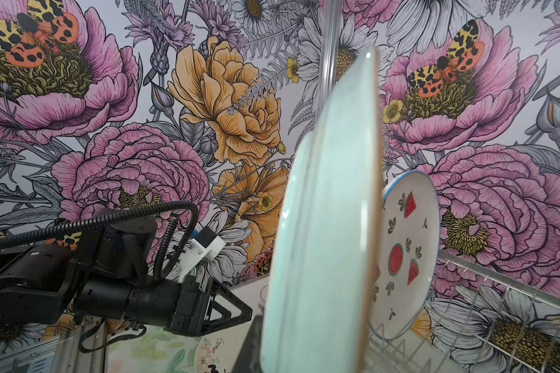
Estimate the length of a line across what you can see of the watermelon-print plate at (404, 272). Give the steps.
Real span: about 20.8 cm
Edges: (397, 336), (415, 171)
Apparent span = sqrt((415 - 397)^2 + (336 - 171)^2) = 166 px
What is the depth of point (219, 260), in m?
0.77
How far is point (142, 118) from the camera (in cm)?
54.8
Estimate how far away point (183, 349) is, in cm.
55.7
